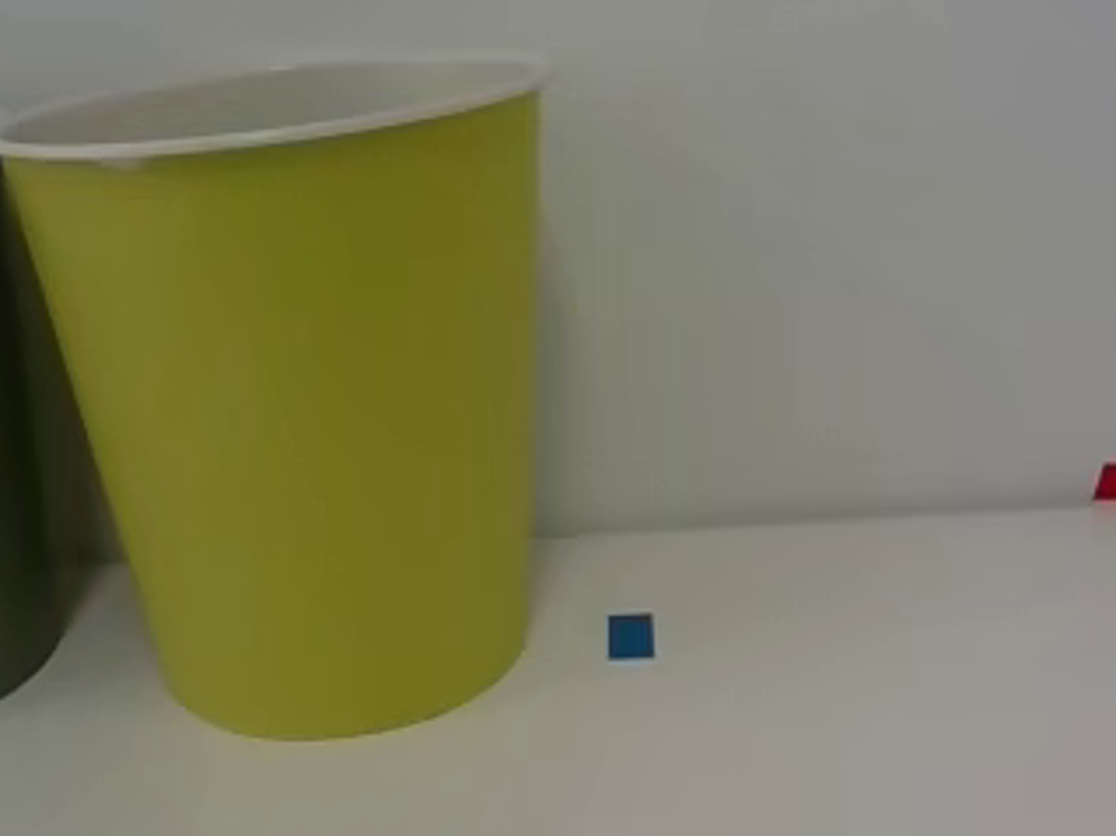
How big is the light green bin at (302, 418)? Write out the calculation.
Physical size ~ 28.6 cm
Opposite edges: (255, 74), (374, 731)
Apparent size = sqrt((374 - 255)**2 + (731 - 74)**2) = 668 px
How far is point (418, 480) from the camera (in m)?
0.487
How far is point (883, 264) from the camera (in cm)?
60.9
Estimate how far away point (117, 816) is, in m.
0.499
